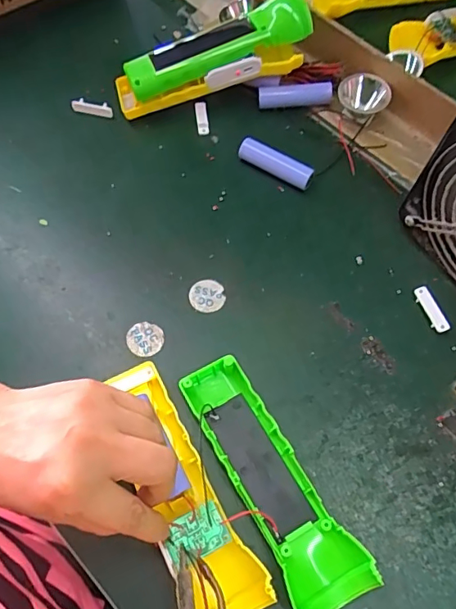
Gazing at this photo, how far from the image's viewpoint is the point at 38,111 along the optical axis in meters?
0.450

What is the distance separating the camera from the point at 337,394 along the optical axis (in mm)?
348

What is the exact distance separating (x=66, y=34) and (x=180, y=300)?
1.021 feet

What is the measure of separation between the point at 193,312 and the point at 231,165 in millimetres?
144

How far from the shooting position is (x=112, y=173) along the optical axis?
0.421 meters

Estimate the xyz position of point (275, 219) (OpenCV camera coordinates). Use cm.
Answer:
(3.9, -7.0, 41.0)

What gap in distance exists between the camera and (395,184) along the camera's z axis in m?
0.429

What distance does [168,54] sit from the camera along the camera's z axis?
43.5 centimetres

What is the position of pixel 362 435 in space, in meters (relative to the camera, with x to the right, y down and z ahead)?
(0.091, 0.089, 0.335)

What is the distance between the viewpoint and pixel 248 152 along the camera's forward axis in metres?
0.417

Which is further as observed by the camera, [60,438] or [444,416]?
[444,416]

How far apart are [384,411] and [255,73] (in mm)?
301

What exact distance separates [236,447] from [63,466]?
132 mm

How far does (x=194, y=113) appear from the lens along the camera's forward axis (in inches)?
17.60

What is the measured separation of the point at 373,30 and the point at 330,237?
273mm

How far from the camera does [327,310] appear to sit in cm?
37.5

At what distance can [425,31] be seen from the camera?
19.28 inches

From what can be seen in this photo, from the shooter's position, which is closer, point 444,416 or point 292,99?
point 444,416

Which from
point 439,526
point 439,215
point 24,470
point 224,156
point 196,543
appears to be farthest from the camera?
point 224,156

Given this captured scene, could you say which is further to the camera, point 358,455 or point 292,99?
point 292,99

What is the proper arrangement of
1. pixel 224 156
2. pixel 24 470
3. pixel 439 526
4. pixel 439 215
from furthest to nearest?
pixel 224 156 → pixel 439 215 → pixel 439 526 → pixel 24 470

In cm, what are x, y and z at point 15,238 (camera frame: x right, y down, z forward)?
(-17.0, -5.3, 39.6)
